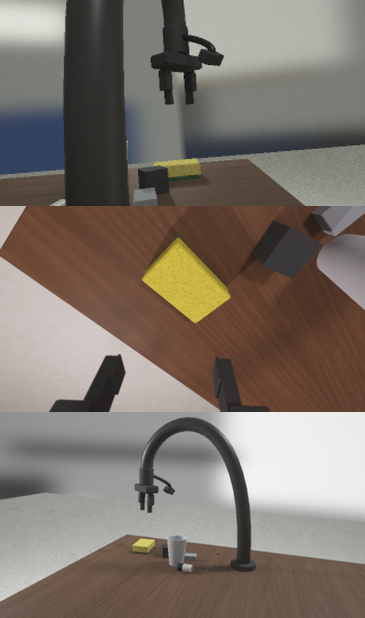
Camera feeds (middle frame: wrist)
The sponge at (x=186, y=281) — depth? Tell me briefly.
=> Its depth is about 21.7cm.
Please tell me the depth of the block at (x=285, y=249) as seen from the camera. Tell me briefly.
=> It's 18.3cm away.
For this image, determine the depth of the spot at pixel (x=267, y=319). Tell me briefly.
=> The spot at pixel (x=267, y=319) sits about 29.0cm away.
